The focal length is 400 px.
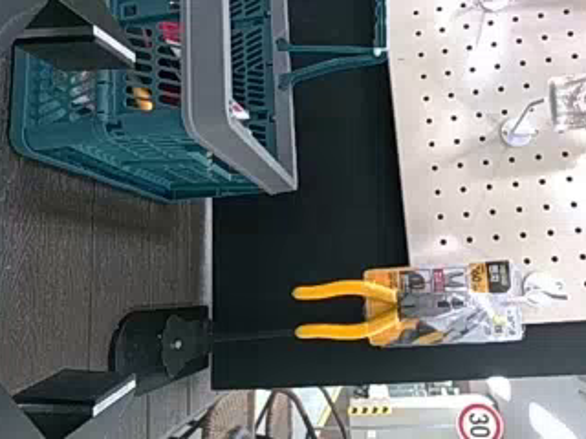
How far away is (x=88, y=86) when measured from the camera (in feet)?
1.065

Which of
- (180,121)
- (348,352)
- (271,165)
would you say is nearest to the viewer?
(180,121)

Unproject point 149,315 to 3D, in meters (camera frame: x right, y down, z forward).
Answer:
(-0.149, 0.101, 0.431)

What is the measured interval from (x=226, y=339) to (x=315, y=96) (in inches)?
13.43

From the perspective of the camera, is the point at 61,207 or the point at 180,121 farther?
the point at 61,207

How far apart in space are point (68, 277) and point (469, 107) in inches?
17.89

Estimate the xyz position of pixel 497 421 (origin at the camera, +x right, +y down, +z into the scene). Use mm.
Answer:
(1030, 1024, 1909)

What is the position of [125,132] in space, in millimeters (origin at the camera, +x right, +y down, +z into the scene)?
(-117, -61, 290)

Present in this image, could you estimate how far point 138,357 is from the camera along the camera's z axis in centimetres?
41.1

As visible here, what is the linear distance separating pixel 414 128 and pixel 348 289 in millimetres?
223

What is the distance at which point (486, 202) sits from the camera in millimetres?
443

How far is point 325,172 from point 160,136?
0.891 feet

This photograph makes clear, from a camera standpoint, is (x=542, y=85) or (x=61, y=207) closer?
(x=61, y=207)

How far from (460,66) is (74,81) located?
0.411 metres

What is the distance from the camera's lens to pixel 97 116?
29.1cm

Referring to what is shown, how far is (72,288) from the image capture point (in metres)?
0.349

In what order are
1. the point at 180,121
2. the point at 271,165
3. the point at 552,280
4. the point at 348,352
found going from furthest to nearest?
the point at 348,352 > the point at 552,280 > the point at 271,165 > the point at 180,121

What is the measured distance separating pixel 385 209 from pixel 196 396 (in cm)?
34.4

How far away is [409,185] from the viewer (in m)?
0.465

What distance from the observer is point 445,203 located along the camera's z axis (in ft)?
1.484

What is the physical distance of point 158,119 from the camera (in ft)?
0.925

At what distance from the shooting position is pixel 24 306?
30.6 cm

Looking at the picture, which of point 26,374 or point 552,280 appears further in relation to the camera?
point 552,280
